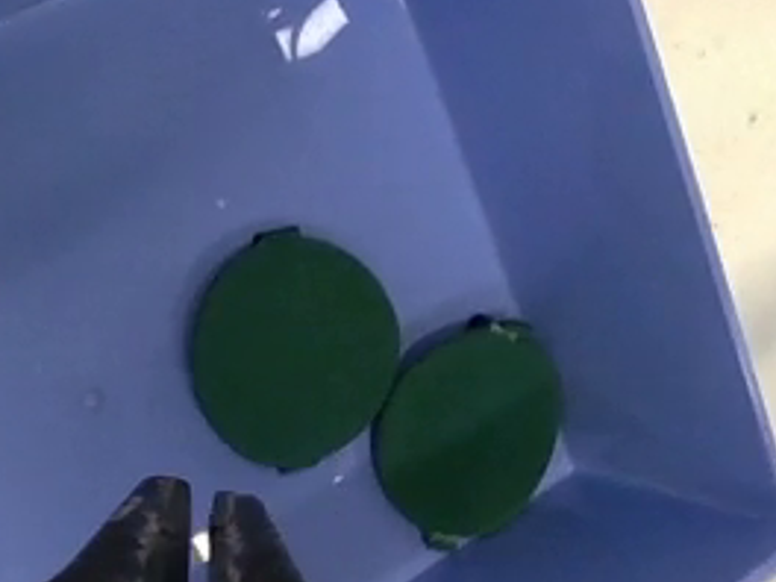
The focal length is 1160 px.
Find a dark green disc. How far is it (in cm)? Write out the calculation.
Position in the image: (295, 327)
Opposite edges: (234, 447), (349, 256)
Size in the image = √((349 - 234)² + (447 - 256)²) = 223 px
Actual size ≈ 5.1 cm
Depth = focal length × actual size / size in the image = 1160 × 5.1 / 223 = 26.5 cm
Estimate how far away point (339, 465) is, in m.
0.275
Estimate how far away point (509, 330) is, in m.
0.280
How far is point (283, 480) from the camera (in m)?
0.269
